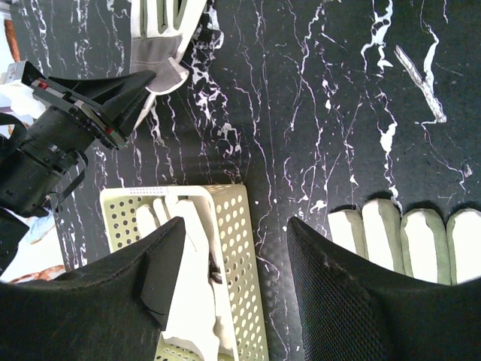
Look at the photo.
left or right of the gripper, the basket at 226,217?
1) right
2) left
2

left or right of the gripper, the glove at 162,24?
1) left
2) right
1

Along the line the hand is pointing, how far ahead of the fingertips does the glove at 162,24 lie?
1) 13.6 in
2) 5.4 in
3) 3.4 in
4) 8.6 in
1

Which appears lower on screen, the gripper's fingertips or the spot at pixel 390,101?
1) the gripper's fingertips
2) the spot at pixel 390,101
1

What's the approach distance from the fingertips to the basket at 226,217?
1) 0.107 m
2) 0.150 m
1

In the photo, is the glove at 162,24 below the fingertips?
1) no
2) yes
1

